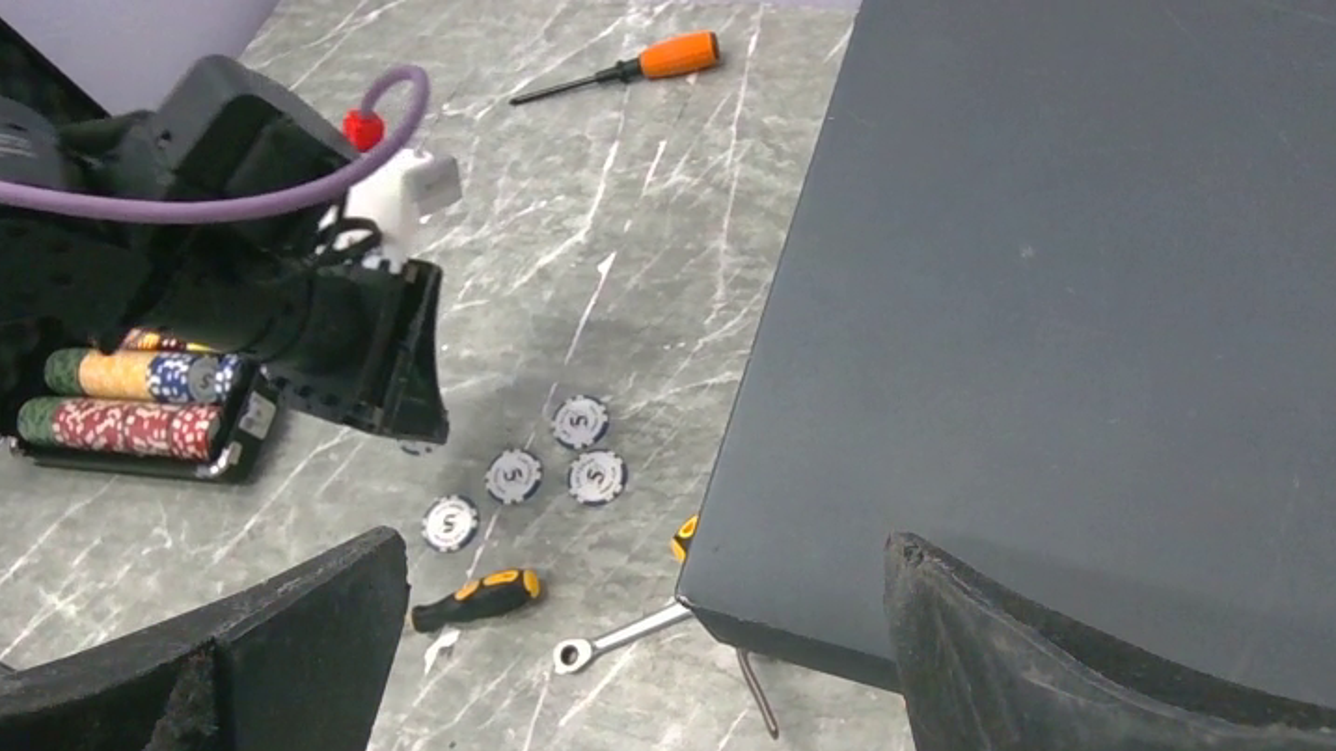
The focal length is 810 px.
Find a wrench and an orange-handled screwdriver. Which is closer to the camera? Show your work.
Wrench: at (576, 653), depth ~ 49.2 cm
Orange-handled screwdriver: at (686, 54), depth ~ 65.9 cm
Depths: 49.2 < 65.9
Answer: wrench
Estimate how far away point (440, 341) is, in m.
0.617
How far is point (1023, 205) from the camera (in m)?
0.189
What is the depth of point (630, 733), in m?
0.464
